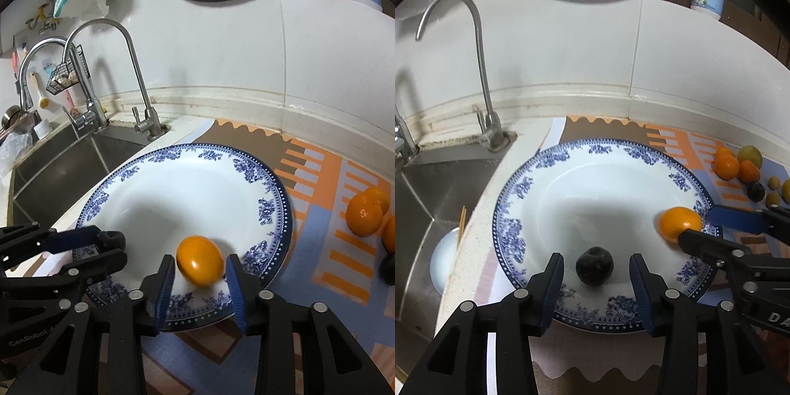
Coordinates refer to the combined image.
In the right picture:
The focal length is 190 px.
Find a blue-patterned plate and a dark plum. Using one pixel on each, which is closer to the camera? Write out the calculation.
Blue-patterned plate: at (543, 173), depth ≈ 19.7 cm
Dark plum: at (595, 269), depth ≈ 11.7 cm
Compare the depths: 11.7 < 19.7
Closer to the camera: dark plum
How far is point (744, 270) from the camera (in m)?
0.074
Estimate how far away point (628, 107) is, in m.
0.300
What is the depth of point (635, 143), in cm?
23.6
